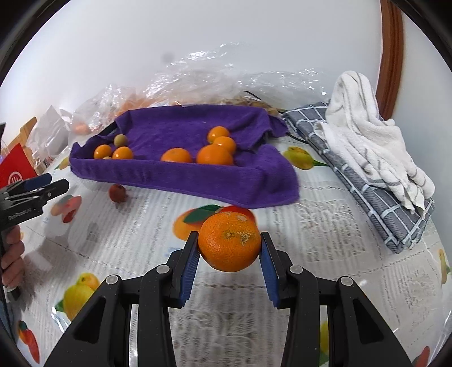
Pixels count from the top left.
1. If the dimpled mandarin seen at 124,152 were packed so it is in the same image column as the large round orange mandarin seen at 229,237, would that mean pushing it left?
no
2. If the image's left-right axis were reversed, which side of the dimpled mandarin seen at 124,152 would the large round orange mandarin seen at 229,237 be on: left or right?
left
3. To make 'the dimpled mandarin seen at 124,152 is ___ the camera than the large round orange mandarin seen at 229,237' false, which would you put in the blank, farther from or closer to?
closer to
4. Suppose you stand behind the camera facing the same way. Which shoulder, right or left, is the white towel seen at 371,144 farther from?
left
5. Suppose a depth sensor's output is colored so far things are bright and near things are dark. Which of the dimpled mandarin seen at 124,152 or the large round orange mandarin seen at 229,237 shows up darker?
the large round orange mandarin
